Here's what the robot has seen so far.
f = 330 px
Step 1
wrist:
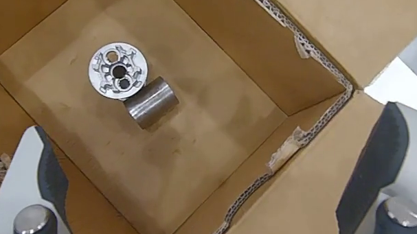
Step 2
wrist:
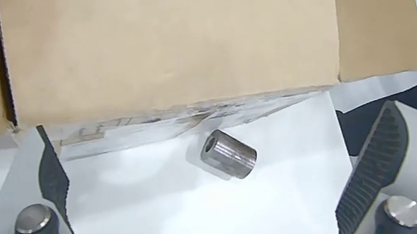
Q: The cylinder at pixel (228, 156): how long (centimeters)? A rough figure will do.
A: The span of the cylinder at pixel (228, 156) along its longest direction is 6 cm.
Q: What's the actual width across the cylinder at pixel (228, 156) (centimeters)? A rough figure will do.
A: From the image, the width of the cylinder at pixel (228, 156) is estimated at 4 cm.
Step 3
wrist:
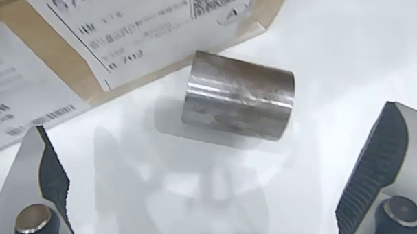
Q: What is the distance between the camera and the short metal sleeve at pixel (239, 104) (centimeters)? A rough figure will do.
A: From the lens, the short metal sleeve at pixel (239, 104) is about 15 cm away.
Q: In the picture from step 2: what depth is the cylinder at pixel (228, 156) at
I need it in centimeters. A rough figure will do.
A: The cylinder at pixel (228, 156) sits 34 cm from the camera.
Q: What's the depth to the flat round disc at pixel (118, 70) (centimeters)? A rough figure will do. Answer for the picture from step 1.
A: Looking through the camera, the flat round disc at pixel (118, 70) is about 33 cm away.
